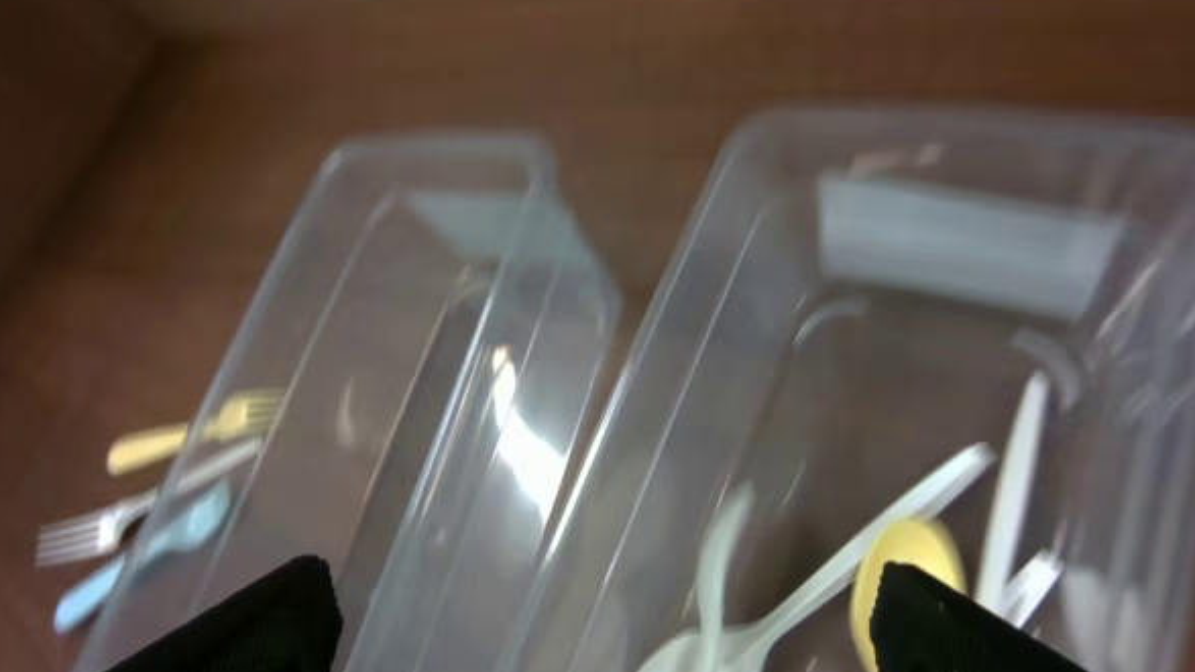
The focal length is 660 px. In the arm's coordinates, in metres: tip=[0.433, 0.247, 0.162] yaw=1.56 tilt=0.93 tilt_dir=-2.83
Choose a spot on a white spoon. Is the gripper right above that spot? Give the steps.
White spoon: at (758, 630)
Spot straight below the gripper: (788, 630)
Gap right in the image ≈ -0.010 m
Gap up in the image ≈ 0.000 m
Image right, in the arm's axes = (cos(yaw), sin(yaw)) = (cos(1.56), sin(1.56)) = (0.011, 1.000)
Image up, in the arm's axes = (-sin(yaw), cos(yaw)) = (-1.000, 0.011)
Move = gap right × image right + gap up × image up = -0.010 × (0.011, 1.000) + 0.000 × (-1.000, 0.011) = (0.000, -0.010) m
Goal = tip + move = (0.433, 0.247) + (0.000, -0.010) = (0.433, 0.237) m
Length of the move = √(0.000² + (-0.010)²) = 0.010 m
Lined up (within 0.02 m)? 0.010 < 0.02, so yes
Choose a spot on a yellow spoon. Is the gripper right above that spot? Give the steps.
Yellow spoon: at (917, 542)
Spot straight below the gripper: (788, 630)
Gap right in the image ≈ 0.047 m
Gap up in the image ≈ 0.027 m
Image right, in the arm's axes = (cos(yaw), sin(yaw)) = (cos(1.56), sin(1.56)) = (0.011, 1.000)
Image up, in the arm's axes = (-sin(yaw), cos(yaw)) = (-1.000, 0.011)
Move = gap right × image right + gap up × image up = 0.047 × (0.011, 1.000) + 0.027 × (-1.000, 0.011) = (-0.026, 0.047) m
Goal = tip + move = (0.433, 0.247) + (-0.026, 0.047) = (0.407, 0.294) m
Length of the move = √((-0.026)² + 0.047²) = 0.054 m
Lined up (within 0.02 m)? 0.054 ≥ 0.02, so no
